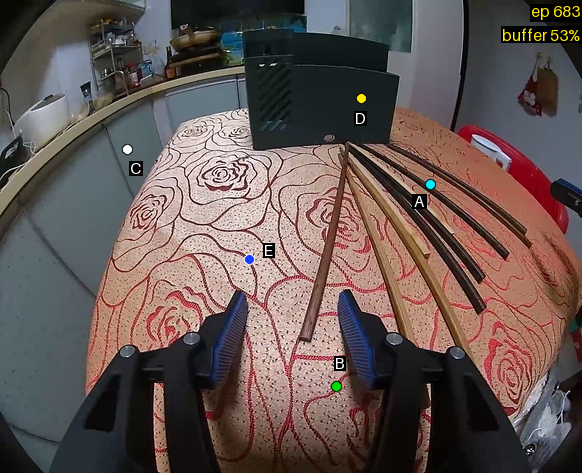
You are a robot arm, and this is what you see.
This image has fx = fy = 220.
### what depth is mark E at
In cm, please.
15 cm.

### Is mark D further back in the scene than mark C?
Nope.

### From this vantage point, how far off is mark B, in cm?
9 cm.

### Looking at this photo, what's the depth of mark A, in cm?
22 cm.

